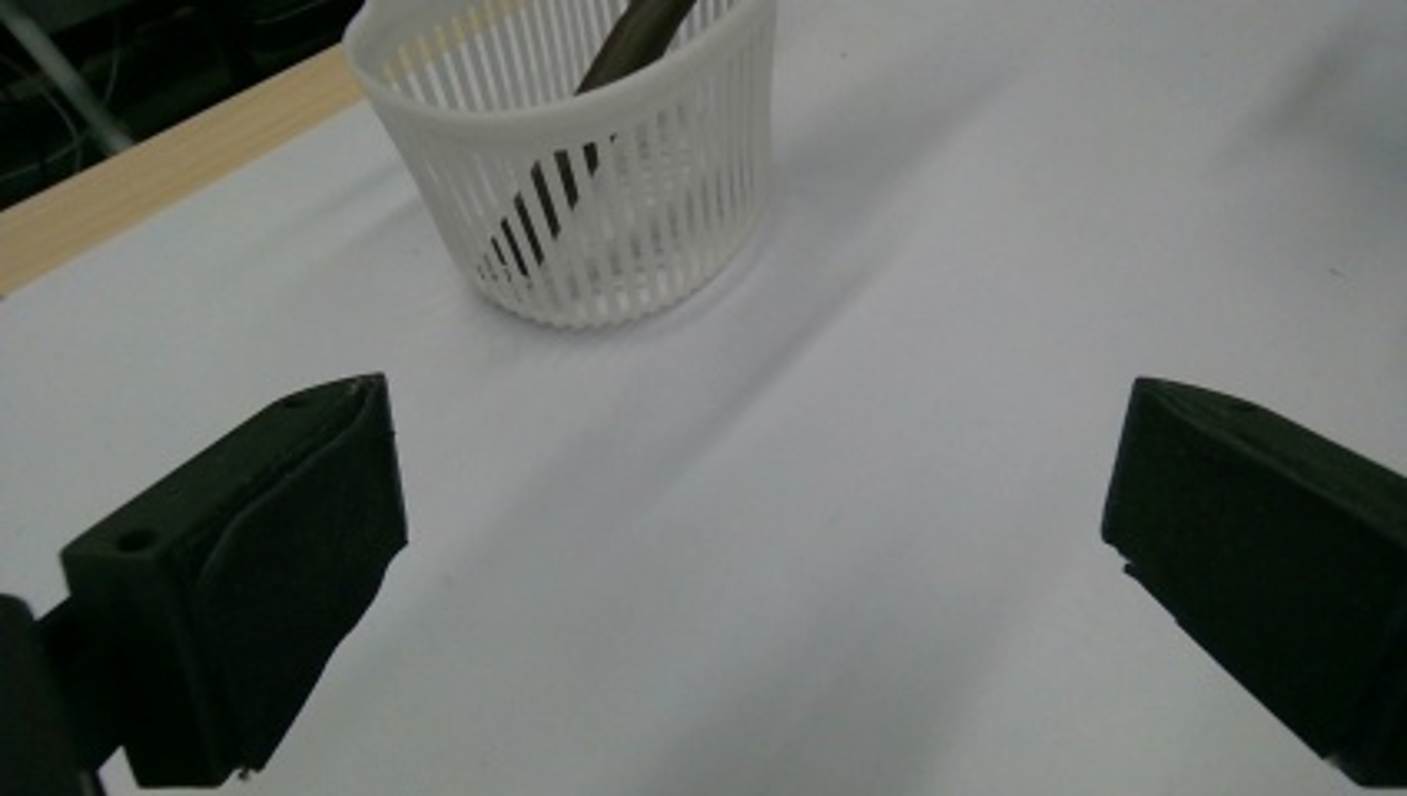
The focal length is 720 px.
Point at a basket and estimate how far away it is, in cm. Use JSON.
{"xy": [582, 184], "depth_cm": 20.0}
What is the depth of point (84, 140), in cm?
141.9
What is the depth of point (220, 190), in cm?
31.0
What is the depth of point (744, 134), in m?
0.235
